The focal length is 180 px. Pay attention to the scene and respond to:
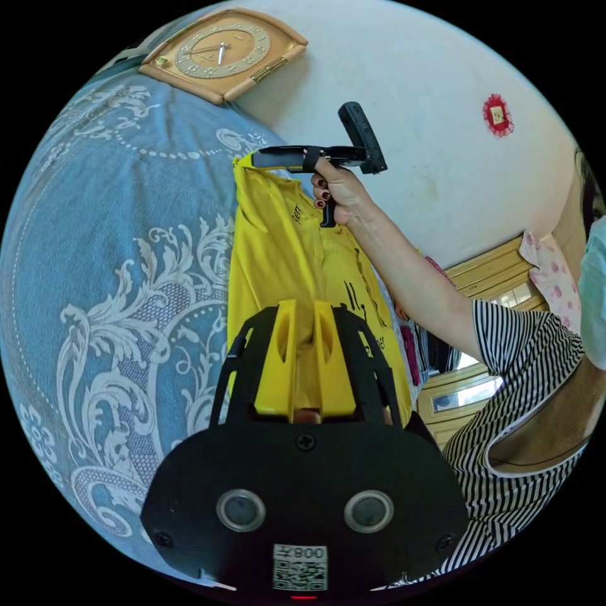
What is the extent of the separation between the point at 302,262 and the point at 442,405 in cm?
302.4

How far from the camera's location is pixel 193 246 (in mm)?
221

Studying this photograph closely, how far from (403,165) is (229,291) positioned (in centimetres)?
137.1

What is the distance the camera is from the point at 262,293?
0.925 ft

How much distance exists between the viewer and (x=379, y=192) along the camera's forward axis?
1.061 metres

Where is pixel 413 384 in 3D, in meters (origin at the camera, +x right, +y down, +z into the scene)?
(0.782, 0.549, 1.076)

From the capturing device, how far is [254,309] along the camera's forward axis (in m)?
0.256

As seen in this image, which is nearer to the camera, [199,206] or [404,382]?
[199,206]

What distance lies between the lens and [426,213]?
4.080 feet

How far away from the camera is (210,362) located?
193 millimetres

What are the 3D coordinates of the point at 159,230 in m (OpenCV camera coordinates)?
(-0.202, -0.107, 0.180)

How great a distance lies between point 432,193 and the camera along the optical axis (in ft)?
3.447

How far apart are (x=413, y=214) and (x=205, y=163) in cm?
159.0

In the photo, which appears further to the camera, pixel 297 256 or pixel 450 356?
pixel 450 356

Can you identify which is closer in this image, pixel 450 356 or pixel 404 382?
pixel 404 382

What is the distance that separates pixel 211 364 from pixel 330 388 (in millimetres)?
181

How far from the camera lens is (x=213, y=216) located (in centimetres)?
26.3

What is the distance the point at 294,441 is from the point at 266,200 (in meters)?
0.448

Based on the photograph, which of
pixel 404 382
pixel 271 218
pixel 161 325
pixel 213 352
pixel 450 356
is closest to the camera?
pixel 161 325

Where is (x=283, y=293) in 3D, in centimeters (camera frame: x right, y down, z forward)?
(-4.0, -2.8, 32.3)

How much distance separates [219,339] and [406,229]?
1.764 metres

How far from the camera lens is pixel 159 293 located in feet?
0.548

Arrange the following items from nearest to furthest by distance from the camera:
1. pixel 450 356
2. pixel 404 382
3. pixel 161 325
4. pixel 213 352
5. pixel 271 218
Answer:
pixel 161 325 → pixel 213 352 → pixel 271 218 → pixel 404 382 → pixel 450 356
